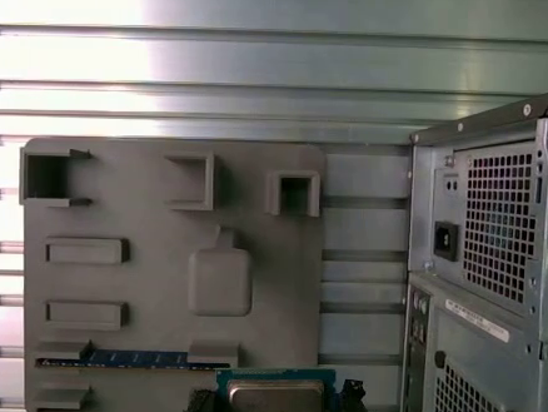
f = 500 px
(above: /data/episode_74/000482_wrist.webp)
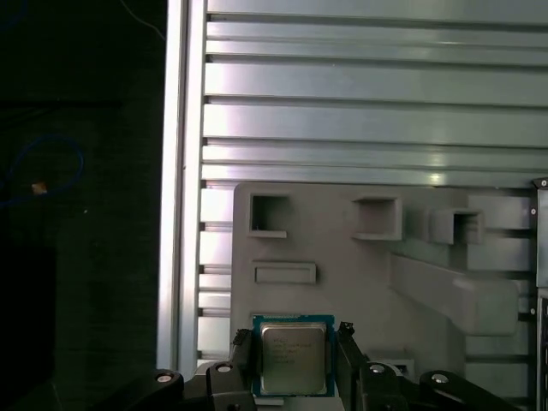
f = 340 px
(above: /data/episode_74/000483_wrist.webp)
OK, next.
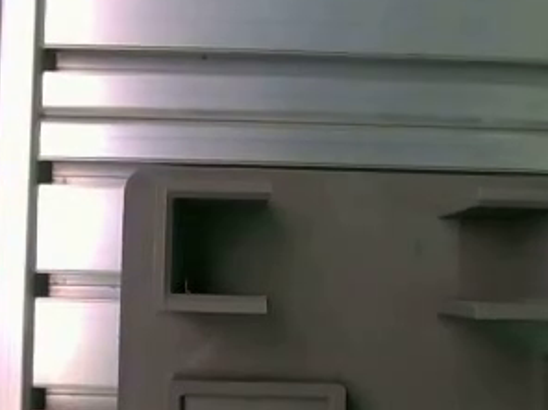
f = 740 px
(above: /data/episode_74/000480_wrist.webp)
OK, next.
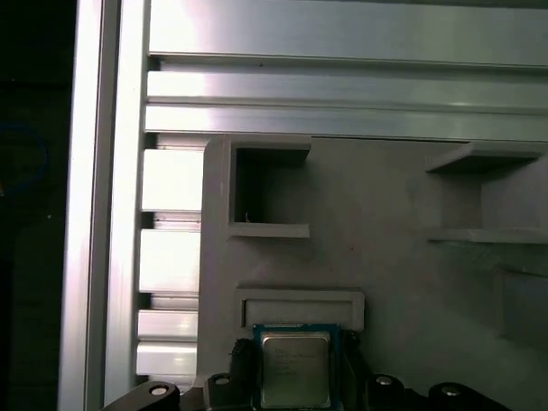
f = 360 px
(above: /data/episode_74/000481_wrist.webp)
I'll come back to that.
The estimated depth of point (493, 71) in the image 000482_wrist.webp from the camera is 14.8 inches.
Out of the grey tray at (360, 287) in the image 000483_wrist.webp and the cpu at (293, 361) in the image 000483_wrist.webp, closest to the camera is the cpu.
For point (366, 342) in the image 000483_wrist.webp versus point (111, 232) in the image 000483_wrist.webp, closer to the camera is point (366, 342) in the image 000483_wrist.webp.
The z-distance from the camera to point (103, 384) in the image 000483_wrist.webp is 45.1 inches.
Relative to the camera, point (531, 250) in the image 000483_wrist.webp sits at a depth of 12.6 inches.
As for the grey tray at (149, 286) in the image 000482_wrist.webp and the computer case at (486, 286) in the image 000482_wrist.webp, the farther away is the grey tray.
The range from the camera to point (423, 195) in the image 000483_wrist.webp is 12.4 inches.
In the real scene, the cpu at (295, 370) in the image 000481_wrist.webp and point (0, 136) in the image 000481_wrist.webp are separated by 48.7 inches, point to point.
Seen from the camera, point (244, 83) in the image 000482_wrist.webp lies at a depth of 14.4 inches.
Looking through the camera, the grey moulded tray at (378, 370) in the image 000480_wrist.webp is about 9.9 inches away.
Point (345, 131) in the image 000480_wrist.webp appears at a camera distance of 10.5 inches.
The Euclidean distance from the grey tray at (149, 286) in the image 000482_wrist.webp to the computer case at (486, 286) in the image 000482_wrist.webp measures 8.8 inches.
